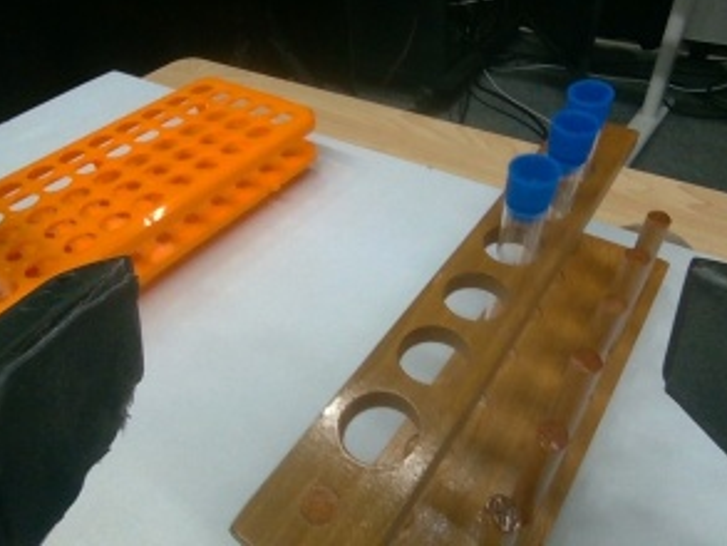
What's the spatial distance between the glossy brown wooden rack at column 465, row 477 and the blue-capped tube at column 532, row 184?
=> 118 millimeters
How wide is the blue-capped tube at column 532, row 184 from the gripper's point of view?
=> 13 millimeters
In this picture, how far from the camera is the blue-capped tube at column 532, row 184?
=> 165 millimeters
